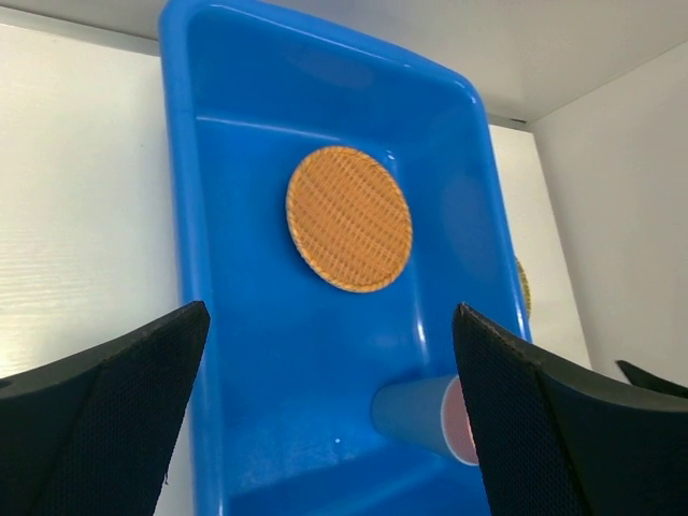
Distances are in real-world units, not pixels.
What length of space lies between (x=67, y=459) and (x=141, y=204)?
37.7cm

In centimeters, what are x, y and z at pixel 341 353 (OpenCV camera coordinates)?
(-0.3, 10.6, 49.3)

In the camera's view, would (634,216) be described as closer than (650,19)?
No

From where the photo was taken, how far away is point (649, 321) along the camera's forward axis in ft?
2.404

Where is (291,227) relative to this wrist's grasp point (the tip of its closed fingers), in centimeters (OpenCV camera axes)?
(-4.9, -5.3, 29.5)

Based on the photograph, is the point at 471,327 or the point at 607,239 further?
the point at 607,239

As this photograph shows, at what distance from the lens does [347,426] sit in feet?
1.564

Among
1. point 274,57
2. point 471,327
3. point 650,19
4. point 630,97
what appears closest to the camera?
point 471,327

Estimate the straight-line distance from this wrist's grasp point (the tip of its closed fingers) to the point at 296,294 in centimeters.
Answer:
33.3

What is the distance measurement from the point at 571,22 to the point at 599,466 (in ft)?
2.215

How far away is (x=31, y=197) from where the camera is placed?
360 millimetres

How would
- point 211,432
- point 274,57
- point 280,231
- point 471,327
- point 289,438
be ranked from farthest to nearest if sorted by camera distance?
point 280,231 → point 289,438 → point 274,57 → point 211,432 → point 471,327

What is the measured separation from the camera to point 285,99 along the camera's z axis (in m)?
0.463

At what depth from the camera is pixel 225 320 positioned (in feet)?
1.404

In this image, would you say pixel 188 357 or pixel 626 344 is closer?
pixel 188 357

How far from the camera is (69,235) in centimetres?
36.9

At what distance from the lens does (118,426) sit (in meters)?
0.091

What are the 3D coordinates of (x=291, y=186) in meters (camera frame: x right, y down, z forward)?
(-0.056, -0.081, 0.455)

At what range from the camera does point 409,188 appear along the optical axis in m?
0.589

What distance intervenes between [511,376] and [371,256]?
0.412 metres

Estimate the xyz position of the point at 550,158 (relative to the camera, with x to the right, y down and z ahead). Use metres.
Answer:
(0.423, -0.211, 0.857)

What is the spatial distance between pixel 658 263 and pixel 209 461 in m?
0.780

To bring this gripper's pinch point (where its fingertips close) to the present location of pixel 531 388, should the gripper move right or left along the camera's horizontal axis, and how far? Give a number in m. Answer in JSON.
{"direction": "right", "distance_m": 0.043}

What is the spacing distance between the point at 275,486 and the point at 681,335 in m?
0.698

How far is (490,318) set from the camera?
0.491 meters

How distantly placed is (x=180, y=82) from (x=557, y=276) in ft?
2.399

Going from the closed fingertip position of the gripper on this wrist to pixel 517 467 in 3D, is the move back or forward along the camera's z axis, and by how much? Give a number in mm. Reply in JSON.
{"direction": "back", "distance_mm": 59}
